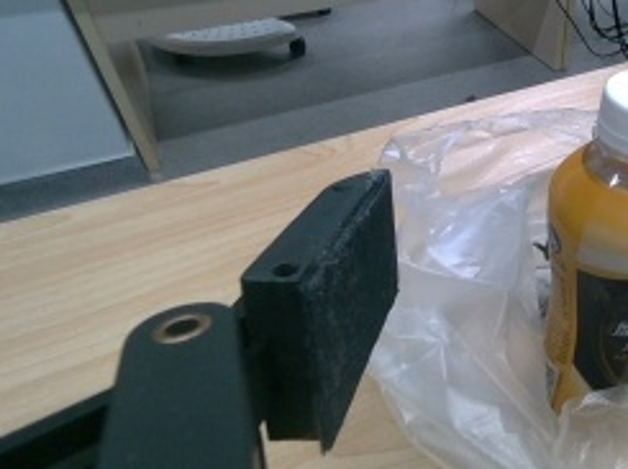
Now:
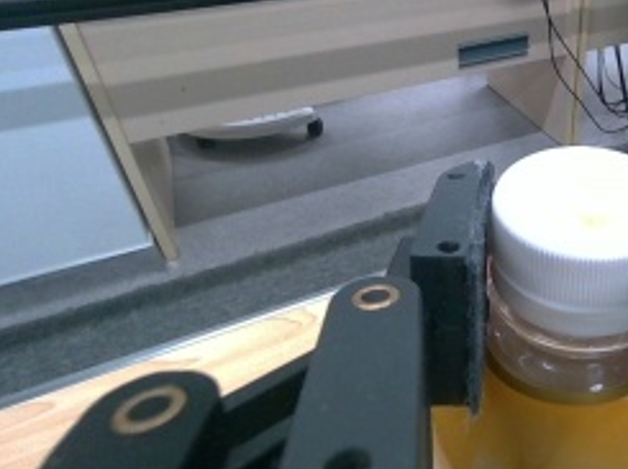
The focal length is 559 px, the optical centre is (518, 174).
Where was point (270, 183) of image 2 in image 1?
[253, 100]
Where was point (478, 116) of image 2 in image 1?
[465, 40]
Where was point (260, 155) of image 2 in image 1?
[241, 73]
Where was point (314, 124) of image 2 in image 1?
[296, 42]
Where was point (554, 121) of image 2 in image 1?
[544, 45]
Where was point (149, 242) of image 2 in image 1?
[131, 151]
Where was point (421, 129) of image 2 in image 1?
[408, 51]
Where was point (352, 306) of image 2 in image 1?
on the gripper
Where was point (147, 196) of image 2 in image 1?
[126, 102]
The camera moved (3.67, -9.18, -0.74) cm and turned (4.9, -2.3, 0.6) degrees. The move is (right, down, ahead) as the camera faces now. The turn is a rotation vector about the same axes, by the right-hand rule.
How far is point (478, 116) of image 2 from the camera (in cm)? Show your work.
Same point in image 1: (465, 40)
Lens distortion: small
With the camera's turn undone = (465, 40) rotated by (-4.9, 2.3, -0.6) degrees = (487, 90)
Parallax in y = 90 - 116 = -26 px
Pixels from centre = 90 - 174 = -84 px
Depth = (focal length × move down - pixels from centre × move ahead) / parallax = (559 × (-9.18) - (-84) × (-0.74)) / (-26) = (-5131.62 - 62.16) / (-26) = -5193.78 / (-26) = 199.8 cm
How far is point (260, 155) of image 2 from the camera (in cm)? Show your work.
Same point in image 1: (241, 73)
Lens distortion: small
With the camera's turn undone = (241, 73) rotated by (-4.9, 2.3, -0.6) degrees = (271, 126)
Parallax in y = 126 - 155 = -29 px
Pixels from centre = 126 - 174 = -48 px
Depth = (focal length × move down - pixels from centre × move ahead) / parallax = (559 × (-9.18) - (-48) × (-0.74)) / (-29) = (-5131.62 - 35.52) / (-29) = -5167.14 / (-29) = 178.2 cm
